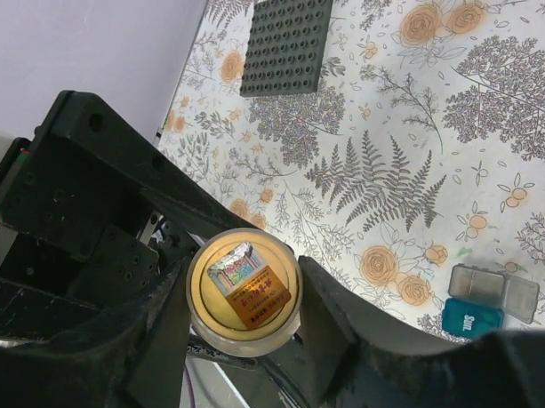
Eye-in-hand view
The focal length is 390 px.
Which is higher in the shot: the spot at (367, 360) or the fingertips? the fingertips
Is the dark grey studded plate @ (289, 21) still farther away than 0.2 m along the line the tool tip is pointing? yes
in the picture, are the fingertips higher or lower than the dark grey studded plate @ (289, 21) lower
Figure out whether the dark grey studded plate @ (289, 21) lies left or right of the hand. right
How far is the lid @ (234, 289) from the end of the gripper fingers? ~22 mm
